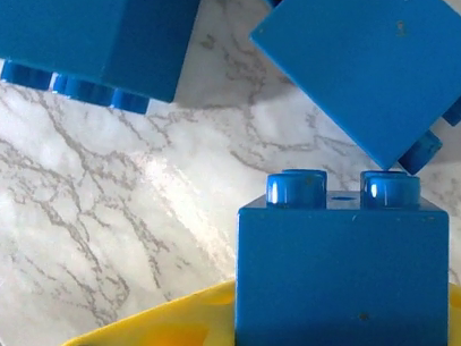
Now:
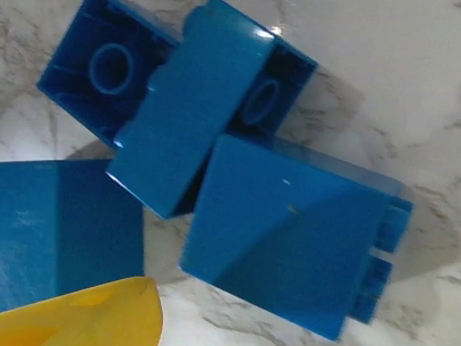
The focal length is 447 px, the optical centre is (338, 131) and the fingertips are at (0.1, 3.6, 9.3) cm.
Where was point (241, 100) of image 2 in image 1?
out of view
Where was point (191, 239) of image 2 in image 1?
[275, 14]
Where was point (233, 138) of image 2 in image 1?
out of view
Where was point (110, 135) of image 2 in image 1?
out of view
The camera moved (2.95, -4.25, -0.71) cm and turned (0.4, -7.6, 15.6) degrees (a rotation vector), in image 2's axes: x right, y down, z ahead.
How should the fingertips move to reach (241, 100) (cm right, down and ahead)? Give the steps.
In image 1: out of view, so can't triangulate
Estimated depth: about 9.6 cm
Right of the camera = (x - centre x) * depth / focal length = (241 - 338) * 9.6 / 447 = -2.1 cm
Down from the camera = (y - centre y) * depth / focal length = (100 - 131) * 9.6 / 447 = -0.7 cm
From the fingertips = (right, down, depth) - fingertips = (-2.1, -0.7, 9.6) - (0.1, 3.6, 9.3) = (-2.2, -4.3, 0.3) cm
Would the fingertips close on that exact spot? no
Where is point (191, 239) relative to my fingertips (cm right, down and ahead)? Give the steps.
In image 1: (275, 14)
Lens distortion: small
Corrected for the turn = (275, 14) rotated by (-0.4, 7.6, -15.6) degrees = (306, 32)
Parallax in y = 32 - 239 = -207 px
Pixels from centre = 32 - 131 = -99 px
Depth = (focal length * move down - pixels from centre * move ahead) / parallax = (447 * (-4.25) - (-99) * (-0.71)) / (-207) = (-1899.75 - 70.29) / (-207) = -1970.04 / (-207) = 9.5 cm
Right of the camera = (x - centre x) * depth / focal length = (191 - 338) * 9.5 / 447 = -3.1 cm
Down from the camera = (y - centre y) * depth / focal length = (239 - 131) * 9.5 / 447 = 2.3 cm
From the fingertips = (right, down, depth) - fingertips = (-3.1, 2.3, 9.5) - (0.1, 3.6, 9.3) = (-3.2, -1.3, 0.2) cm
Would the fingertips close on that exact spot? maybe
